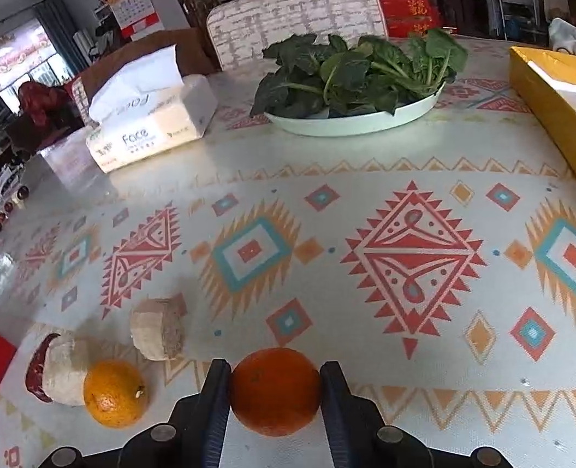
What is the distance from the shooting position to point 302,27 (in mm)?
678

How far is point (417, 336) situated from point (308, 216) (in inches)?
3.92

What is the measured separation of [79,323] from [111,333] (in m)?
0.041

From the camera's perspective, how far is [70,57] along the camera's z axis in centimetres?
496.2

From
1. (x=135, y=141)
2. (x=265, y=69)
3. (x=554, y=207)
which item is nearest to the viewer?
(x=554, y=207)

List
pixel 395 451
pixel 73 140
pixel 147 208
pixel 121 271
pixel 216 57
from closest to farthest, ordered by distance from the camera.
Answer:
pixel 395 451 → pixel 121 271 → pixel 147 208 → pixel 73 140 → pixel 216 57

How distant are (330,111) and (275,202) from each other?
0.296 ft

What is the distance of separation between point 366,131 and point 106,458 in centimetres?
25.2

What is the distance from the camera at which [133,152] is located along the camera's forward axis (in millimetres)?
344

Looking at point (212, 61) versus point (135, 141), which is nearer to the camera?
point (135, 141)

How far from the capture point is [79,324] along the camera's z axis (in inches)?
7.68

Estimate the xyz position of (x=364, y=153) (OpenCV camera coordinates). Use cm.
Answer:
(5.5, -5.9, 23.4)

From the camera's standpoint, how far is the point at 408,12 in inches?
62.21

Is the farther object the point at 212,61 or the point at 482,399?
the point at 212,61

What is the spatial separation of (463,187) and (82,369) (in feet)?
0.774

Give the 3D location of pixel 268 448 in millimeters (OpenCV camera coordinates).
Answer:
(-7, 83, 112)

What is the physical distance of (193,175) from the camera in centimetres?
28.7

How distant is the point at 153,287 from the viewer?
7.80 inches

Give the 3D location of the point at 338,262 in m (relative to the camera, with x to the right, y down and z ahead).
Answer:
(0.026, 0.014, 0.170)

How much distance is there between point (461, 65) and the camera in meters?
0.222

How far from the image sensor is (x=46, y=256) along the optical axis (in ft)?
0.937

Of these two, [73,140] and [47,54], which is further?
[47,54]

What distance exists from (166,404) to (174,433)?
81 mm
